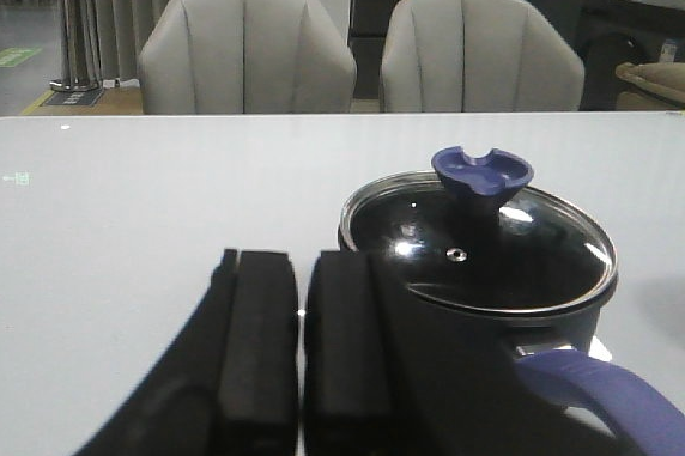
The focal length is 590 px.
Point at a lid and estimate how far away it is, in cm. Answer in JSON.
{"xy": [529, 256], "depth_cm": 35.6}
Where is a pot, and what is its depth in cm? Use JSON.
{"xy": [502, 263], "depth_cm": 34.6}
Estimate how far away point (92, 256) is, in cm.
51.7
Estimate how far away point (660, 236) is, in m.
0.582
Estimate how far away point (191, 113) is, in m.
1.339
